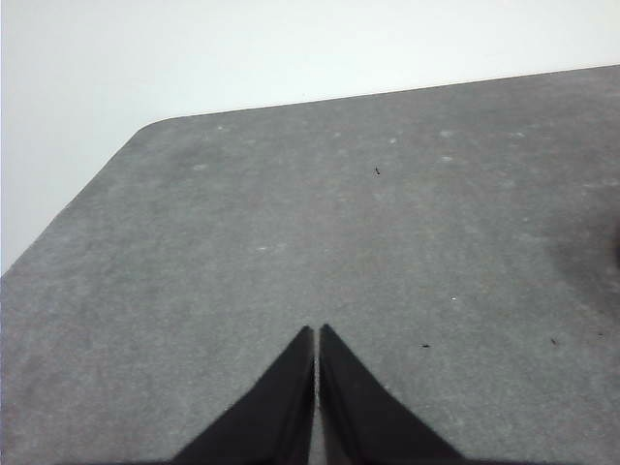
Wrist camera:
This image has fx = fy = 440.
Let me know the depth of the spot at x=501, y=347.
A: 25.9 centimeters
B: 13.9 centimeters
A
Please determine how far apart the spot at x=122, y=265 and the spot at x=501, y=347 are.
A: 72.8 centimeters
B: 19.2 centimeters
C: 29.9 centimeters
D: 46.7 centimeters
C
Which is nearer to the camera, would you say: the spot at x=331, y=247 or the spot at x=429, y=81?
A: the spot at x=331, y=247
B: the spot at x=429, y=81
A
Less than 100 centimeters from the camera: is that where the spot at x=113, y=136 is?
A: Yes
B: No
A
